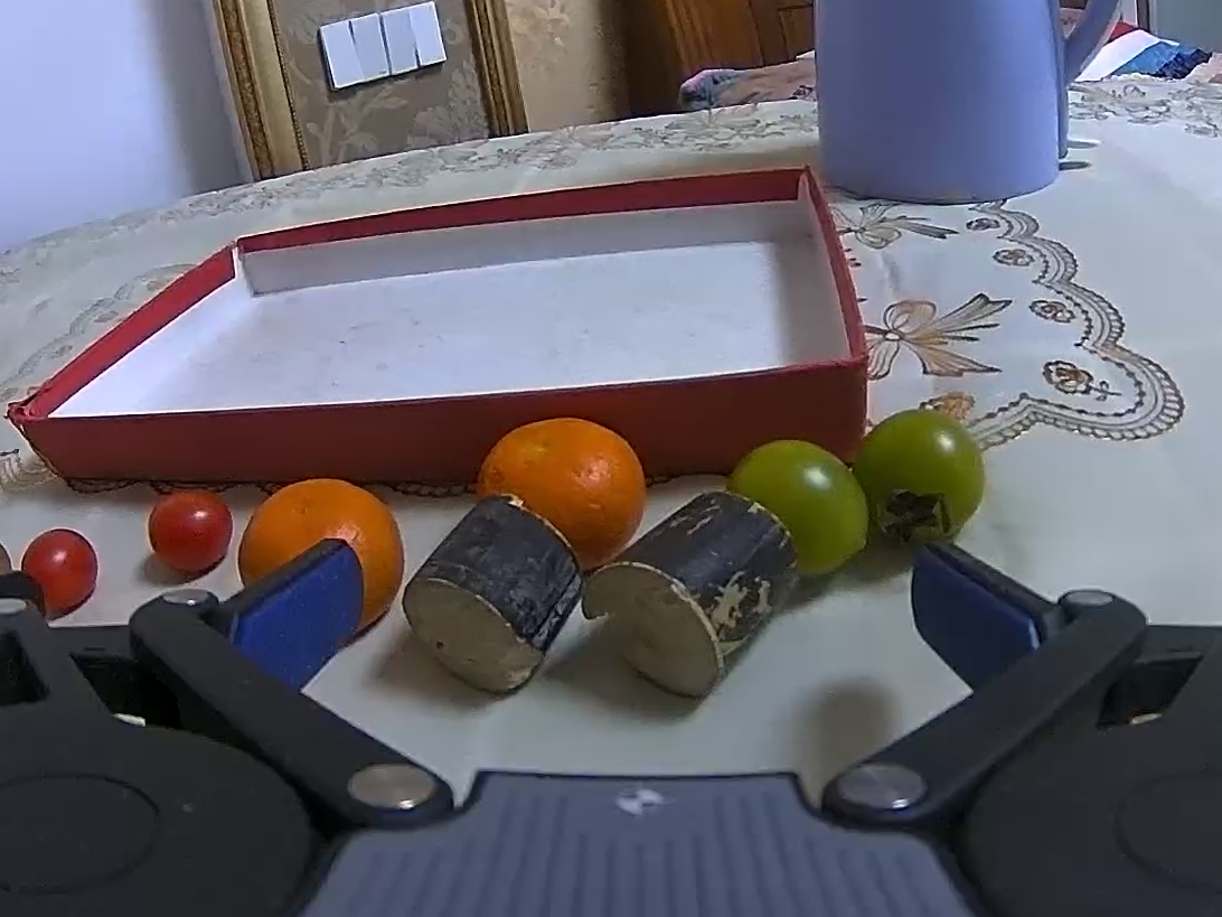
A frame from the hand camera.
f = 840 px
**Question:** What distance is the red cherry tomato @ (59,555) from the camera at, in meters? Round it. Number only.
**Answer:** 0.21

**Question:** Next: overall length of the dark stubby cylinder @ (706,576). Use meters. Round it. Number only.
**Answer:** 0.04

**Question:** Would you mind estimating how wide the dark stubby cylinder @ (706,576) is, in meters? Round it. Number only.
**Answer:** 0.03

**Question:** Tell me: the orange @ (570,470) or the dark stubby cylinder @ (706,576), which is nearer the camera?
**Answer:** dark stubby cylinder

